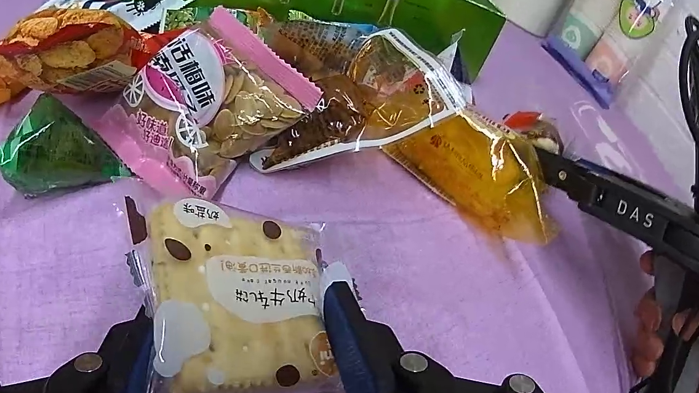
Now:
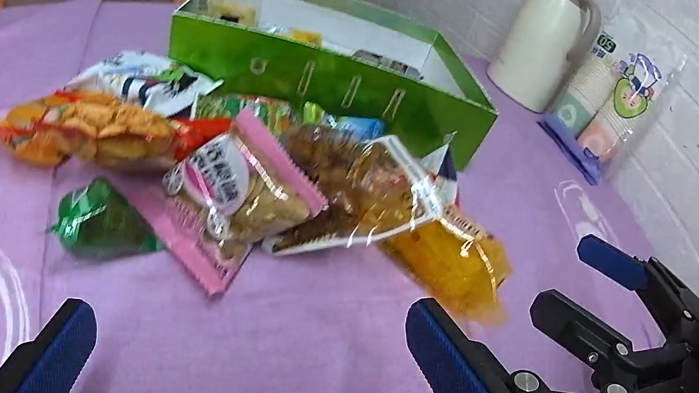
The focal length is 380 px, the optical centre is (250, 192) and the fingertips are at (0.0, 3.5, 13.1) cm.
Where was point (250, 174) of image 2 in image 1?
[226, 72]
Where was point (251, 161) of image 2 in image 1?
[226, 56]
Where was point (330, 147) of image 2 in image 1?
[322, 46]
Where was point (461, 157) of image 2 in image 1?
[470, 67]
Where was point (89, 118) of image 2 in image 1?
[33, 32]
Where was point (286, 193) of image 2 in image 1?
[272, 90]
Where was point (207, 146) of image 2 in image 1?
[171, 44]
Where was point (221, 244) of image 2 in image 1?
[195, 157]
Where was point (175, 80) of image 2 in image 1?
out of view
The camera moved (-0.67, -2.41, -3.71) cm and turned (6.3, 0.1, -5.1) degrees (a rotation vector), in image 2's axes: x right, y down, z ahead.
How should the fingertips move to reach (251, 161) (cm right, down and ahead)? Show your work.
Match in image 1: (226, 56)
Lens distortion: too large to triangulate
Depth: about 18.9 cm
Right of the camera = (x - centre x) * depth / focal length = (251 - 250) * 18.9 / 380 = 0.0 cm
Down from the camera = (y - centre y) * depth / focal length = (161 - 192) * 18.9 / 380 = -1.5 cm
From the fingertips = (right, down, depth) - fingertips = (0.0, -1.5, 18.9) - (0.0, 3.5, 13.1) = (0.0, -5.0, 5.8) cm
Between the fingers? no
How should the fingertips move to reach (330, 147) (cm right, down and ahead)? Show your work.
Match in image 1: (322, 46)
Lens distortion: too large to triangulate
Depth: about 21.9 cm
Right of the camera = (x - centre x) * depth / focal length = (330 - 250) * 21.9 / 380 = 4.6 cm
Down from the camera = (y - centre y) * depth / focal length = (147 - 192) * 21.9 / 380 = -2.6 cm
From the fingertips = (right, down, depth) - fingertips = (4.6, -2.6, 21.9) - (0.0, 3.5, 13.1) = (4.6, -6.1, 8.8) cm
Between the fingers? no
